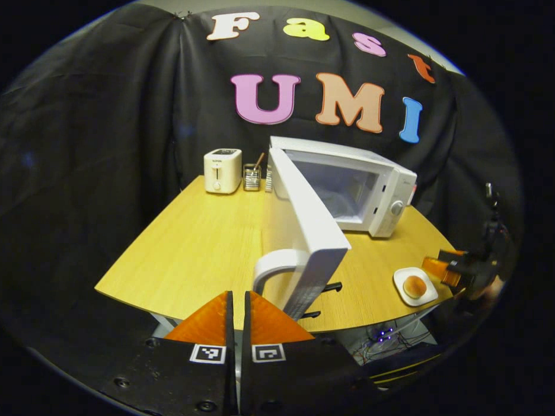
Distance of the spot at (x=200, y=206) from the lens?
The depth is 582 mm.
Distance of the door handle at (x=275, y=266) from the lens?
Roughly 134 mm.
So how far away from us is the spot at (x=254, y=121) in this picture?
Approximately 795 mm.
